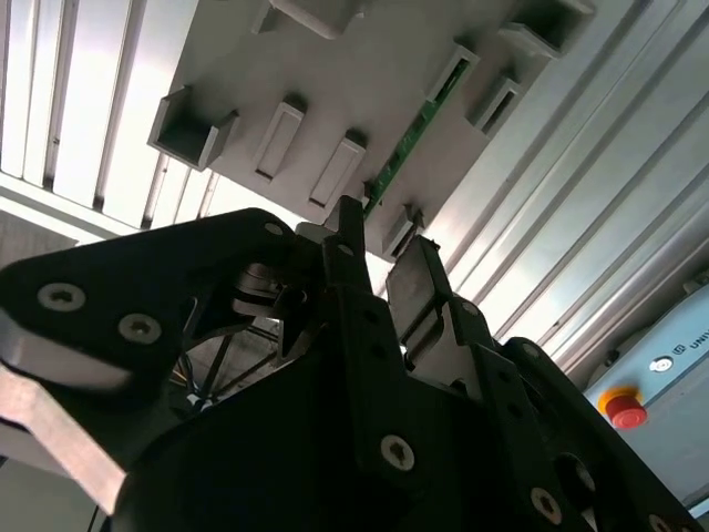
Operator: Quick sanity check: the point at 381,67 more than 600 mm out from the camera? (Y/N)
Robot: N
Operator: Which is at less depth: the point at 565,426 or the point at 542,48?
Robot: The point at 565,426
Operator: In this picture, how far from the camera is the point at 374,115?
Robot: Approximately 298 mm
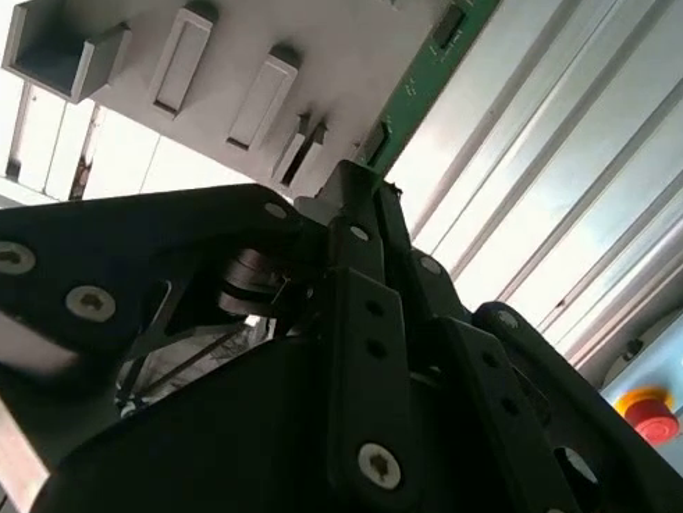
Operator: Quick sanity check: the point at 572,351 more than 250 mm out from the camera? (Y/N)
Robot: Y
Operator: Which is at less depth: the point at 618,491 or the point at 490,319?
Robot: The point at 618,491
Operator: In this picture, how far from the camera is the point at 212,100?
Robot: Approximately 295 mm
